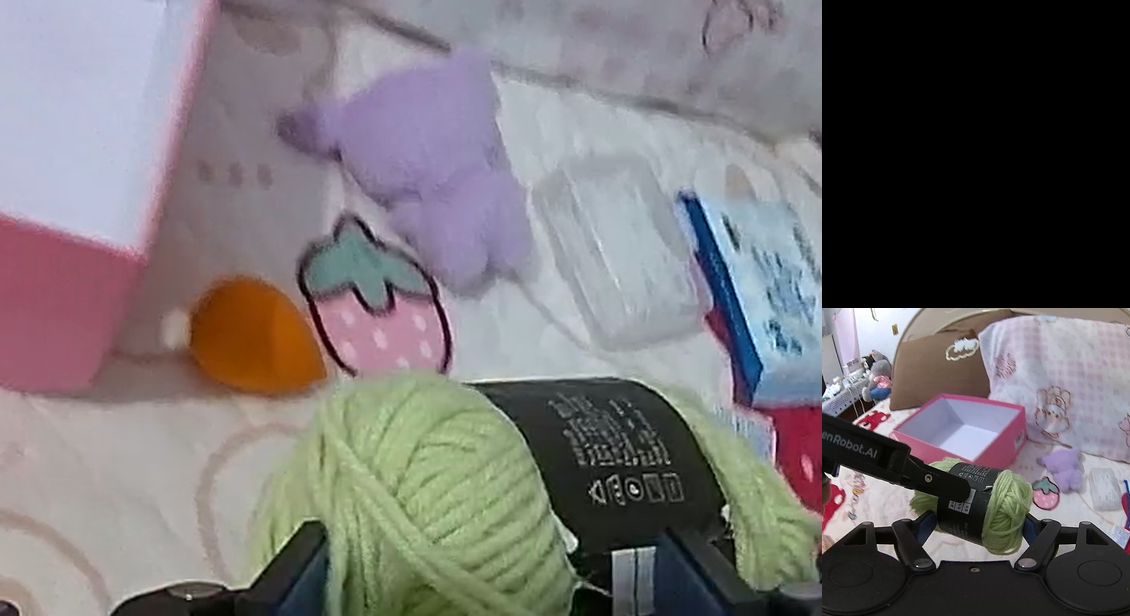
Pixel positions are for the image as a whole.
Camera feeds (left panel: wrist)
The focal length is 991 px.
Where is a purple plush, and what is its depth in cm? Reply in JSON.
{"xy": [443, 176], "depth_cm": 41.2}
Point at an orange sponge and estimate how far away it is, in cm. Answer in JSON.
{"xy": [251, 330], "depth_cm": 33.7}
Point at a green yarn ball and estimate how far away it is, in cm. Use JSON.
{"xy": [430, 560], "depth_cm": 13.1}
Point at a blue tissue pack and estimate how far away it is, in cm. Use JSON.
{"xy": [773, 295], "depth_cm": 50.3}
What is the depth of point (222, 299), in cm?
33.9
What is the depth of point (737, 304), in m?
0.50
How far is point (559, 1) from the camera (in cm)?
48.4
